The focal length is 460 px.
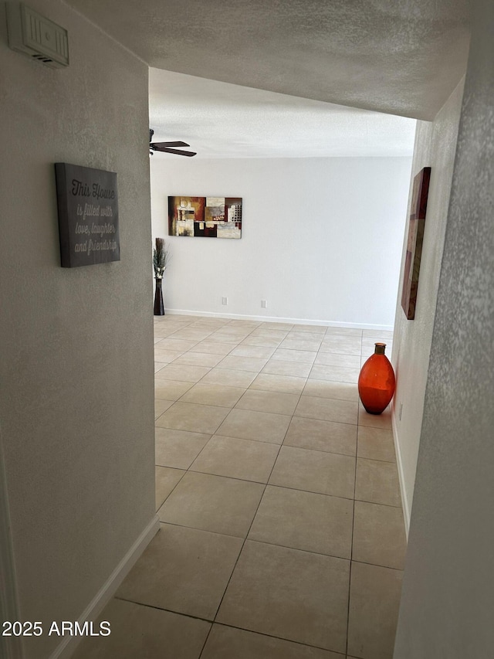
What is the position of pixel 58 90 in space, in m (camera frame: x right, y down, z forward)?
(-0.59, -0.75, 1.43)

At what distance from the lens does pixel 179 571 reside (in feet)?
7.12

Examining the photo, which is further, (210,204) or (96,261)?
(210,204)

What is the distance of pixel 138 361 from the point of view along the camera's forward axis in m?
2.11

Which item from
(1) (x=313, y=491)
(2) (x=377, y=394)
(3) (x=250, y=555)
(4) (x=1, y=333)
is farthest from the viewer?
(2) (x=377, y=394)

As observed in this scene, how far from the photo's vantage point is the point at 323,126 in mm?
4414

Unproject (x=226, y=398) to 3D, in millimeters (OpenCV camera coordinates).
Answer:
(-192, 646, 4293)

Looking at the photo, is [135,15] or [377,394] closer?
[135,15]

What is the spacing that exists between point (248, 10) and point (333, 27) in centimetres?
27

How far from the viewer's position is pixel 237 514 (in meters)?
2.61

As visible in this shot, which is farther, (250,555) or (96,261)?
(250,555)

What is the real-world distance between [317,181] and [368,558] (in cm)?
572

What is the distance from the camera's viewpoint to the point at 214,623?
1.90 metres

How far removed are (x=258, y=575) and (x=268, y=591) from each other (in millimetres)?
109

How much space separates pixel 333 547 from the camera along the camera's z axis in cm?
236

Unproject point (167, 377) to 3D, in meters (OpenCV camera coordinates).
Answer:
(-0.83, 0.50, 4.81)

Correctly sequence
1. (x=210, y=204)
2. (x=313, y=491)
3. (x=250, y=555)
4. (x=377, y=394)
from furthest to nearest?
(x=210, y=204)
(x=377, y=394)
(x=313, y=491)
(x=250, y=555)

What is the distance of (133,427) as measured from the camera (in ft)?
6.97

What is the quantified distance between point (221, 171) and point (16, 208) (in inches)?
250

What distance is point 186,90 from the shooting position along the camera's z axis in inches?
126

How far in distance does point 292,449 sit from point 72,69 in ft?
8.87

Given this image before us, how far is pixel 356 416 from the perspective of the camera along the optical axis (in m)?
3.97

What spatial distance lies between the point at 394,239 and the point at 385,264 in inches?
15.1
